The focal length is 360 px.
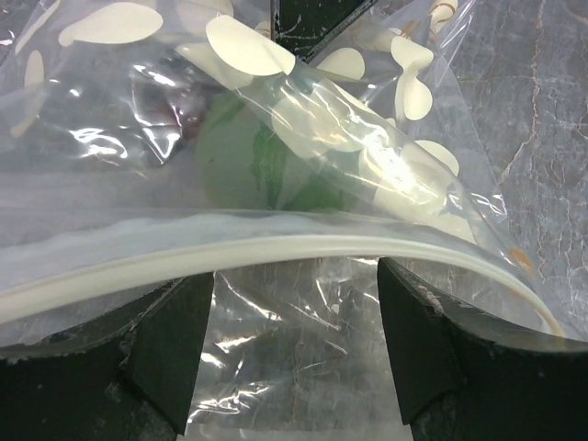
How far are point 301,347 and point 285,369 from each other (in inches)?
0.46

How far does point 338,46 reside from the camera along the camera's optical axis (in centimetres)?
16.6

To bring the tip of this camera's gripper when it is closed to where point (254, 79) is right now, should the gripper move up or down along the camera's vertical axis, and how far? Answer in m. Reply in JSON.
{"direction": "up", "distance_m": 0.061}

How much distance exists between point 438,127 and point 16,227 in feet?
0.757

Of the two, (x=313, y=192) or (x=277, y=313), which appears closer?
(x=313, y=192)

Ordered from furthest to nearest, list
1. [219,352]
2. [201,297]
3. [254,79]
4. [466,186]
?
1. [466,186]
2. [219,352]
3. [201,297]
4. [254,79]

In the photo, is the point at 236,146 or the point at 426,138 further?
the point at 426,138

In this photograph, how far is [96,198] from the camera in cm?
17.9

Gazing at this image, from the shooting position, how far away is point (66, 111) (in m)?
0.179

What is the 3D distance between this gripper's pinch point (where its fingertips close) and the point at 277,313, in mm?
30

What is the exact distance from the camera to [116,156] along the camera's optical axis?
185 mm

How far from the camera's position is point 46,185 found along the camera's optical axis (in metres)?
0.179

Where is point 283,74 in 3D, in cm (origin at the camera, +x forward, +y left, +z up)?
(10.9, 0.5, 4.4)

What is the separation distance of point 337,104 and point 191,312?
83 mm

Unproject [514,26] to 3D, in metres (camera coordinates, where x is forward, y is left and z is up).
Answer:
(0.255, -0.154, 0.139)

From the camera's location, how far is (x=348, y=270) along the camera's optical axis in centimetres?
17.7

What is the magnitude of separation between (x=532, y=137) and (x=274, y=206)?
0.178 metres

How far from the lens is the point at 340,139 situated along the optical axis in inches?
4.60

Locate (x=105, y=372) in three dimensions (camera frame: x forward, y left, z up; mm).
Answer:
(66, 36, -28)

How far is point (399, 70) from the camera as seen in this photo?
16.3 cm

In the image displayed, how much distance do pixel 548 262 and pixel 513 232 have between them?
0.90 inches

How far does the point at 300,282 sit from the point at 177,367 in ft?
0.256

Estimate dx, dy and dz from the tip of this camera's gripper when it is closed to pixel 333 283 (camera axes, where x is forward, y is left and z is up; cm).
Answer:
(2.4, -1.8, -1.1)

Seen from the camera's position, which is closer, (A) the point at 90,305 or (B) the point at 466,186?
(A) the point at 90,305

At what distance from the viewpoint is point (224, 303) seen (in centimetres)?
16.6

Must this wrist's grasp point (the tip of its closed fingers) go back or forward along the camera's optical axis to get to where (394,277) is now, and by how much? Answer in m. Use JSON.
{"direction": "back", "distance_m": 0.027}

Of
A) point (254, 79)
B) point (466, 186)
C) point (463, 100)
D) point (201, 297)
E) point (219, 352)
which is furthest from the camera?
point (463, 100)
